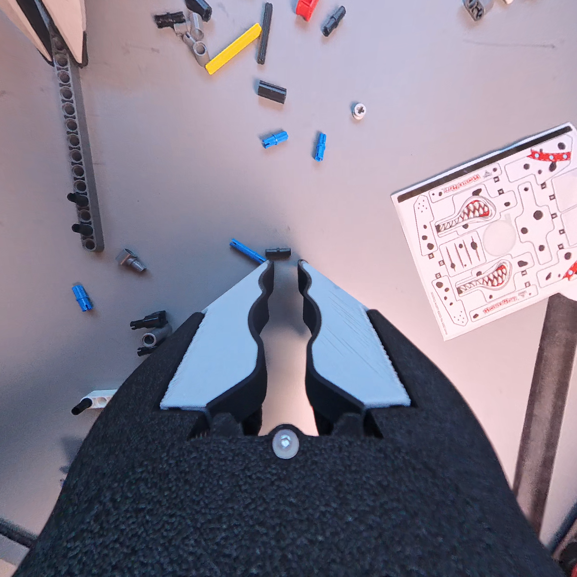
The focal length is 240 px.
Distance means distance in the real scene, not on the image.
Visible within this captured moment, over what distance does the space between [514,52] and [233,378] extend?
25.7 centimetres

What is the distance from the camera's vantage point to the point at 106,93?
0.455 feet

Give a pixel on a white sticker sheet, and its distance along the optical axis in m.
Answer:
(496, 231), 0.164 m

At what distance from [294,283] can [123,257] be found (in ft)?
0.334

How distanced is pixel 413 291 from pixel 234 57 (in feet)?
0.601

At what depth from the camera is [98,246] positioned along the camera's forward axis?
14.0 cm

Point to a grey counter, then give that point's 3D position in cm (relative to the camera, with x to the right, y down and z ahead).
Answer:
(406, 78), at (7.4, -13.3, 15.3)

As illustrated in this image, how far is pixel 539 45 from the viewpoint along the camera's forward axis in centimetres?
15.8

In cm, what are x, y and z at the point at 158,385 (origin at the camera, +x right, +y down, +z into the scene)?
(-3.6, 2.7, 6.8)

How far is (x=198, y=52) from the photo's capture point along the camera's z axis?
139 mm

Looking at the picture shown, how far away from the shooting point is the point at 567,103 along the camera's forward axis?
0.535 feet

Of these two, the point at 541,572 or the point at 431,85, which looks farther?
the point at 431,85

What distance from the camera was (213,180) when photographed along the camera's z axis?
0.486 feet

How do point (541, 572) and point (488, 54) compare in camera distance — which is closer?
point (541, 572)

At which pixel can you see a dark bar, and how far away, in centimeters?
(543, 390), 18.1 centimeters

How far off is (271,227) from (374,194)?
71 millimetres

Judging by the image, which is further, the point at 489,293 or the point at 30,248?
the point at 489,293

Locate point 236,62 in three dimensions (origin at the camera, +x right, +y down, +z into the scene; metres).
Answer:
(-0.031, -0.134, 0.143)

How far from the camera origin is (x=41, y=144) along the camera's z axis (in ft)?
0.452

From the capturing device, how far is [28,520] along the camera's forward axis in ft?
0.506
